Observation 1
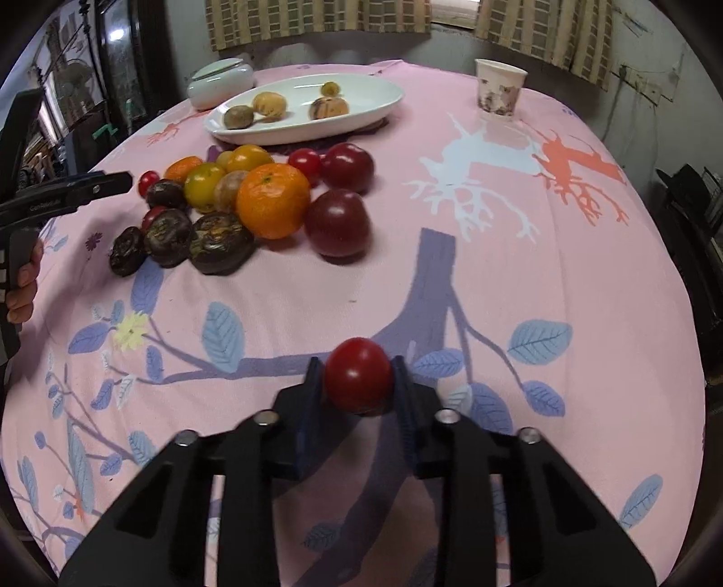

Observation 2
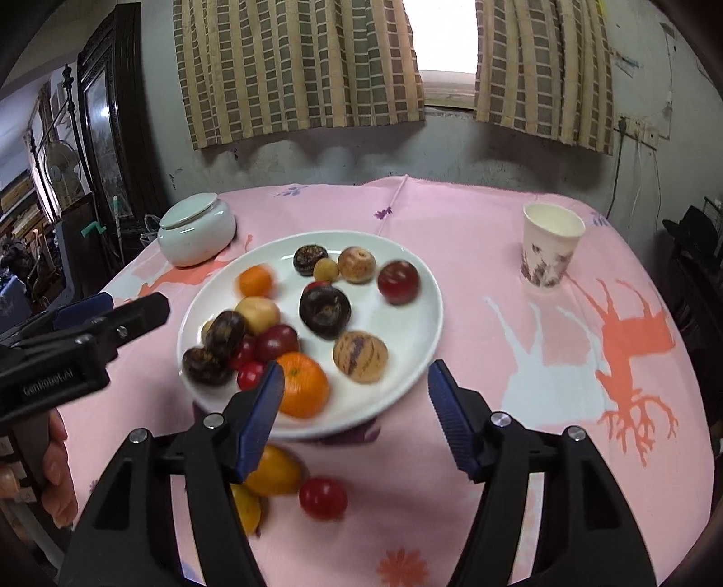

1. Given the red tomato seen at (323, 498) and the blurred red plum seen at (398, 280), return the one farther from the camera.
the blurred red plum
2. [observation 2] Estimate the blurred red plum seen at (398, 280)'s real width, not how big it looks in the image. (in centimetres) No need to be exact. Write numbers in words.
four centimetres
